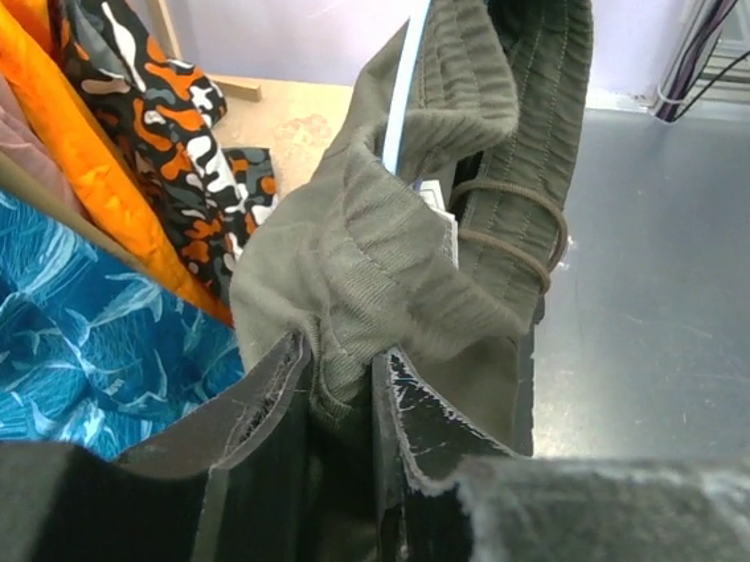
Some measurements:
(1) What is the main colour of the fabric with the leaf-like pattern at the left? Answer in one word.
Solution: Blue
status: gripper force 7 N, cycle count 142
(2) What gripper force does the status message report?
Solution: 7 N
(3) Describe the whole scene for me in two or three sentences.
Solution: A gripper with worn dark jaws is holding a piece of olive-green fabric with a drawstring-like cord. To the left are other fabrics, including a bright orange one, a blue patterned one and a camouflage print in orange, black and white. To the right is a plain grey surface, with some cables near the top corner.
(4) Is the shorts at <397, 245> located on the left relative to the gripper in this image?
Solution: No
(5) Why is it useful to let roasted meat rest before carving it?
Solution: Resting helps the meat keep more of its juices when it is cut.
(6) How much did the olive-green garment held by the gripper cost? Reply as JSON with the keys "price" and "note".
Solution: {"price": null, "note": "The photo can't show what the garment cost."}
